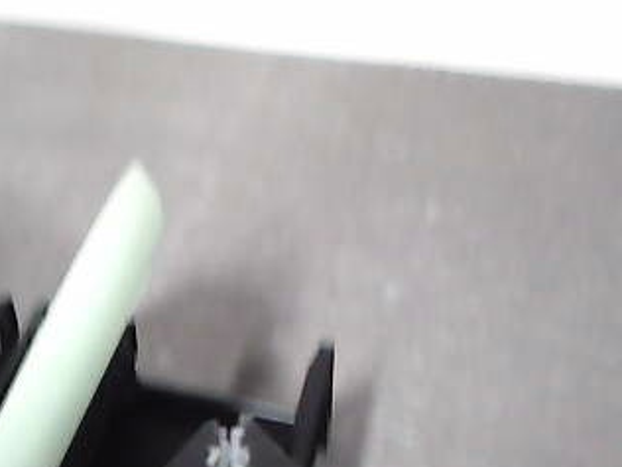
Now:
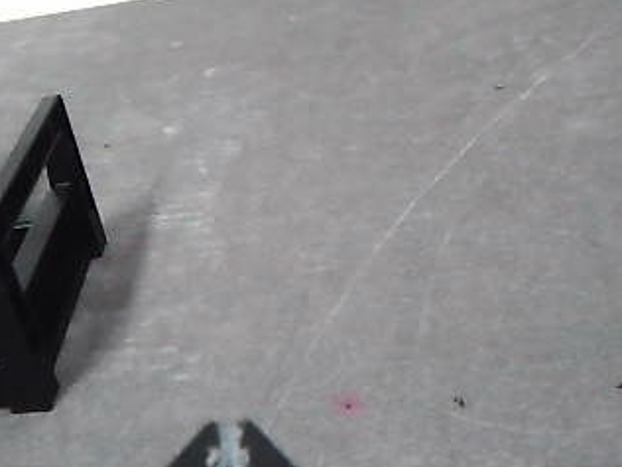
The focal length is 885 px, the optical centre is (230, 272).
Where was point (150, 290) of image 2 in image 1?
out of view
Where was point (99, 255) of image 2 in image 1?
[323, 444]
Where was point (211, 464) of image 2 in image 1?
on the gripper
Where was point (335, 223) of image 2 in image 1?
out of view
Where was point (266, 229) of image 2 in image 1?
out of view
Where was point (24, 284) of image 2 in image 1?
out of view
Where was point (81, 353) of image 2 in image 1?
out of view
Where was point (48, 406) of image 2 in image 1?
out of view
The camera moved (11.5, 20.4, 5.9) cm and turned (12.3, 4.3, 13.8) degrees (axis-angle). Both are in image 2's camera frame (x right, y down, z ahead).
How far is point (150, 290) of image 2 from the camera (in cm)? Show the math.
In image 1: out of view, so can't triangulate
Estimated depth ≈ 39.3 cm
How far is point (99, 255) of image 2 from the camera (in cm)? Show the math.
In image 1: (323, 444)
Lens distortion: small
Corrected for the turn = (323, 444) rotated by (-12.3, -4.3, -13.8) degrees = (325, 628)
Disparity in y = 628 - 255 = 373 px
Pixels from centre = 628 - 272 = 356 px
Depth = (focal length × move down - pixels from centre × move ahead) / disparity = (885 × 20.4 - 356 × 5.9) / 373 = (18054 - 2100.4) / 373 = 15953.6 / 373 = 42.8 cm
